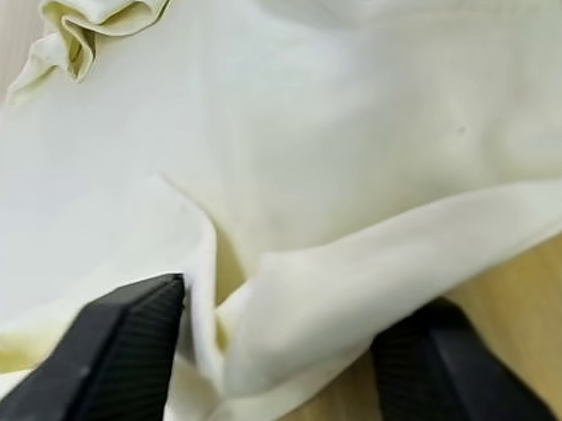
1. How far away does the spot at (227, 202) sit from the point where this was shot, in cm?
12.4 cm
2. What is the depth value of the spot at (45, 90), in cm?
27.5 cm
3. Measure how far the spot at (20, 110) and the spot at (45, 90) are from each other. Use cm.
4.1 cm
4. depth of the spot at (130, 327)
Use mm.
68 mm
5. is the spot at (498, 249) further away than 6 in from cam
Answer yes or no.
No
